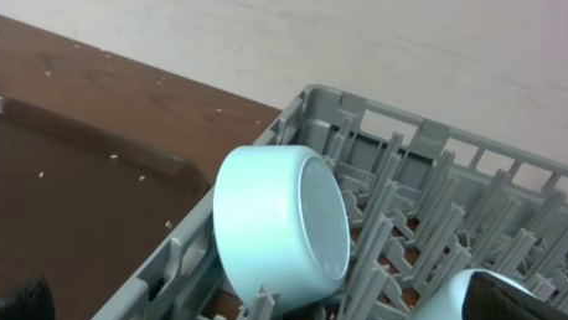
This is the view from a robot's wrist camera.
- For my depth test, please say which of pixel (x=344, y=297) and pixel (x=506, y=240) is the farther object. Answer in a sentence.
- Pixel (x=506, y=240) lies farther out.
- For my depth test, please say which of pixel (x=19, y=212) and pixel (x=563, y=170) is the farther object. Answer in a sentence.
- Pixel (x=563, y=170) lies farther out.
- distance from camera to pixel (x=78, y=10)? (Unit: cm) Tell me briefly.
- 66.4 centimetres.
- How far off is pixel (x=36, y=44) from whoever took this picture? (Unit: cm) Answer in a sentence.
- I'd say 62.9 centimetres.
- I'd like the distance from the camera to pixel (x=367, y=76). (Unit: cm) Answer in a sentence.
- It's about 58.1 centimetres away.
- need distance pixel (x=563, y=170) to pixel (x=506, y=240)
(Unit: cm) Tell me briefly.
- Approximately 9.4 centimetres.
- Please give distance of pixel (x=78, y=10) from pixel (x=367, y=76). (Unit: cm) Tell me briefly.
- Roughly 49.5 centimetres.
